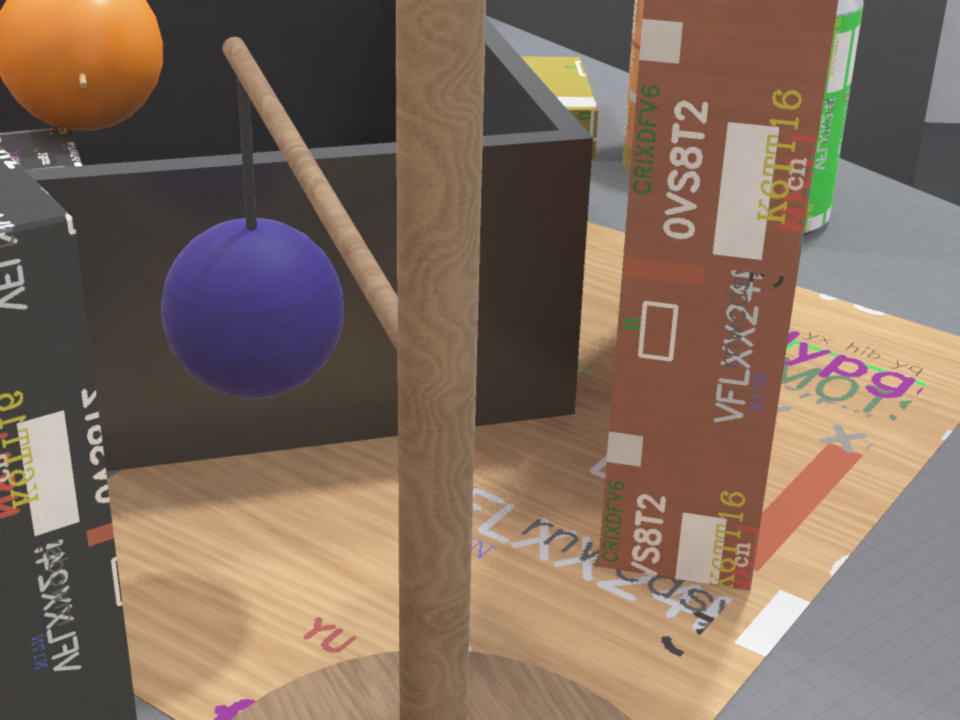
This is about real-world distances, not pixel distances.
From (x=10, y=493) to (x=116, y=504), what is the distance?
0.27 metres

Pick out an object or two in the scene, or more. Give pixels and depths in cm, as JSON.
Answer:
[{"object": "ball", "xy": [252, 308], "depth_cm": 42.8}]

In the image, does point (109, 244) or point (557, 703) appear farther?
point (109, 244)

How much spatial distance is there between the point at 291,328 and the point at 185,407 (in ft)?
0.42

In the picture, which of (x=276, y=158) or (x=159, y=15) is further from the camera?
(x=159, y=15)

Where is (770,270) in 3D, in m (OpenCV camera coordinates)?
(0.088, -0.027, 0.437)

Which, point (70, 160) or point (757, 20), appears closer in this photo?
point (757, 20)

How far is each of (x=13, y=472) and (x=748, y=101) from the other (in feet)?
0.78

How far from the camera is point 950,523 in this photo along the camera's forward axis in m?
0.54

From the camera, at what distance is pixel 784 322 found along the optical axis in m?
0.45

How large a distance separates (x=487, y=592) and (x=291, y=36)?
39.9cm

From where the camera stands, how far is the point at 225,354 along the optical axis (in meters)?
0.43

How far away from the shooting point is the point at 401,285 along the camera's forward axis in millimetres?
302

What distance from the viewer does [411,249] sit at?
0.969 ft

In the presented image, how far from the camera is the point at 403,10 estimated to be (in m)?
0.27

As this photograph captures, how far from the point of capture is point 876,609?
49.1cm

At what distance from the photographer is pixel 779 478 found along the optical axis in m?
0.56

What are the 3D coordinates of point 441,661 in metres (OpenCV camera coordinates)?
(-0.009, 0.072, 0.348)
